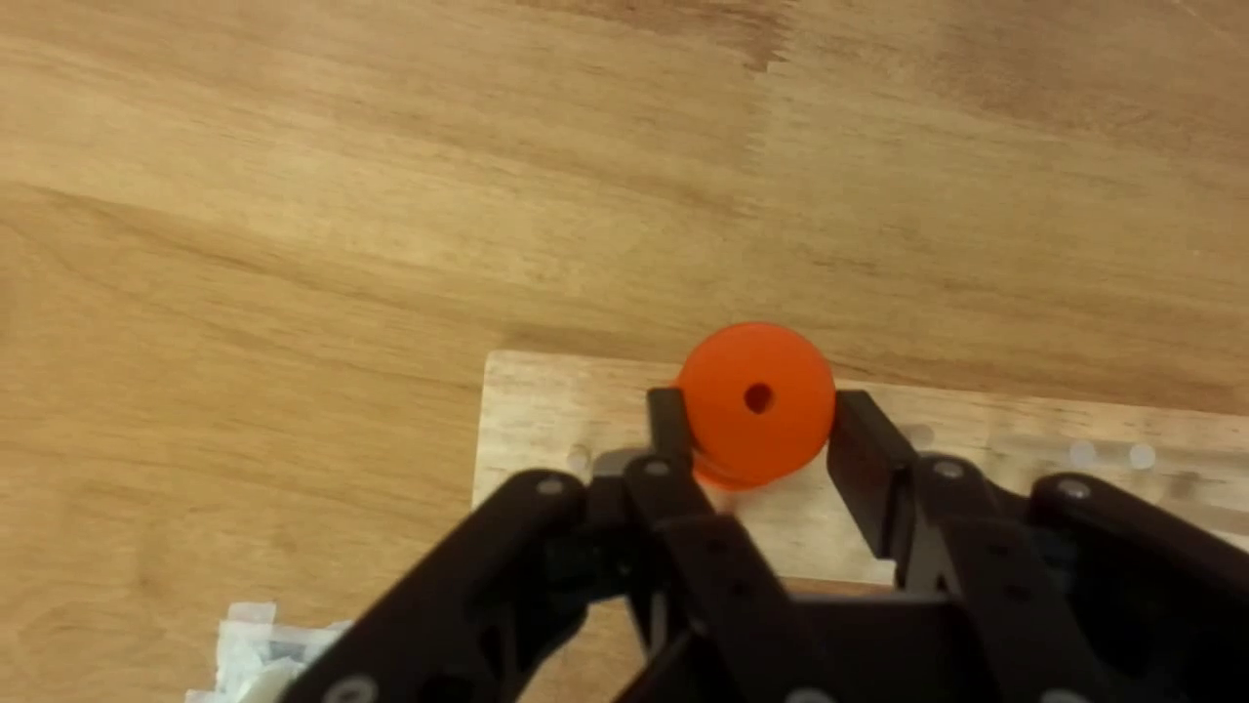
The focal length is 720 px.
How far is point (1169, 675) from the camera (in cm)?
10.1
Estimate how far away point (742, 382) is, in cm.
16.1
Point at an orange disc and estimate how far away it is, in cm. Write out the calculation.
Pixel: (756, 387)
Opposite edges: (742, 324), (776, 479)
Size in pixels = √((776 - 742)² + (479 - 324)²) = 159 px
Actual size ≈ 3.5 cm
Distance from the camera = focal length × actual size / size in pixels = 720 × 3.5 / 159 = 15.8 cm
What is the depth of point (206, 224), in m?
0.20
